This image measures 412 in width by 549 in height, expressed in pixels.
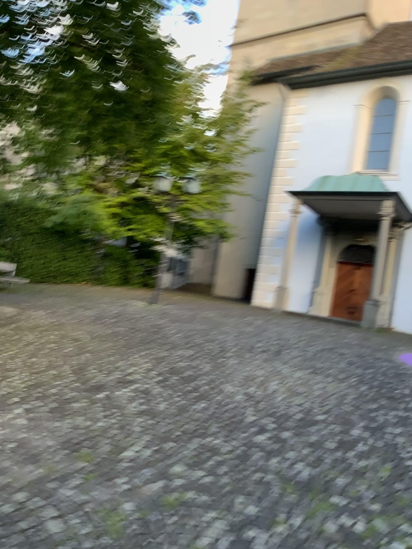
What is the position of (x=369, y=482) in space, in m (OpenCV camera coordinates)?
(1.07, 1.40, 2.97)

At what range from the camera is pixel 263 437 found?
3.60m

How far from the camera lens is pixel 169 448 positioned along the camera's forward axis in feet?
10.5

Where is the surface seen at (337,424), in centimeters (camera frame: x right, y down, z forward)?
(118, 141, 410)

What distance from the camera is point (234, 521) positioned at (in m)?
2.38

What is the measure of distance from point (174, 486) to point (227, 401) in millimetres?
1915

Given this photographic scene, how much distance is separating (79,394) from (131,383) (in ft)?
2.21

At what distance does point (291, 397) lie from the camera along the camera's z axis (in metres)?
4.90

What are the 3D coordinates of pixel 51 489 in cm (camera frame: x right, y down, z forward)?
(-84, 121, 250)

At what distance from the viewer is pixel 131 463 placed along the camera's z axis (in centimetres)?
291

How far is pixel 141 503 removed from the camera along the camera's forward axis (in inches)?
96.0

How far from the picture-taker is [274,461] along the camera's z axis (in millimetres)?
3160

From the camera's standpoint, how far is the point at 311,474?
119 inches

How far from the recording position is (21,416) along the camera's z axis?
3.56 metres
